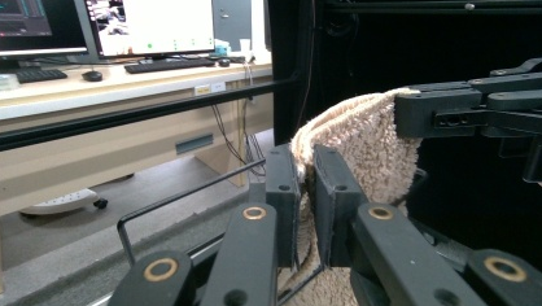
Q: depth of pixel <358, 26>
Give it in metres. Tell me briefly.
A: Approximately 1.2 m.
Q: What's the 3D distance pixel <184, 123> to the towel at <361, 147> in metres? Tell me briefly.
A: It comes to 1.3 m.
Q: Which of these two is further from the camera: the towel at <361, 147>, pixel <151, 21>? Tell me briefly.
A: Pixel <151, 21>.
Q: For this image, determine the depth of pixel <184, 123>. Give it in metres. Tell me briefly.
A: Close to 1.4 m.
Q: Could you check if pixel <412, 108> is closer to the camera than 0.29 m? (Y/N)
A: Y
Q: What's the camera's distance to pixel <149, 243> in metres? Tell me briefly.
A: That's 1.3 m.
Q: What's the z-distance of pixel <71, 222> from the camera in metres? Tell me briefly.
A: The depth is 1.5 m.
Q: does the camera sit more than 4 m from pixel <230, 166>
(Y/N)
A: N
